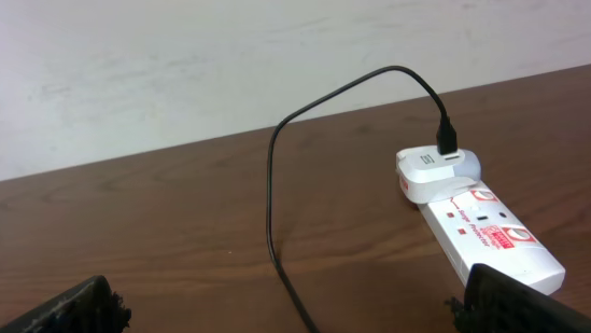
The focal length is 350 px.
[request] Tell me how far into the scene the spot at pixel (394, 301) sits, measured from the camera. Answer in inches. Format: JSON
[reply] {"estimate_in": 10.7}
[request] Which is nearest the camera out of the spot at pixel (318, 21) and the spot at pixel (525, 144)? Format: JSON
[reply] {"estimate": "spot at pixel (525, 144)"}
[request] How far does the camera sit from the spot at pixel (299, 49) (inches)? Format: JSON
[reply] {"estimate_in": 22.2}
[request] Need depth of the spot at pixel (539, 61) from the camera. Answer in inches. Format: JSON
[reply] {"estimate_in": 23.3}
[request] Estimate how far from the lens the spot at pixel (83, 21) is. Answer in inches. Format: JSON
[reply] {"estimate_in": 20.7}
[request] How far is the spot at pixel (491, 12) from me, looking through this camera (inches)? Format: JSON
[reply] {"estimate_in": 21.6}
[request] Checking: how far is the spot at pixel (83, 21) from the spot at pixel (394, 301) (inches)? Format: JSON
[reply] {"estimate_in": 22.8}
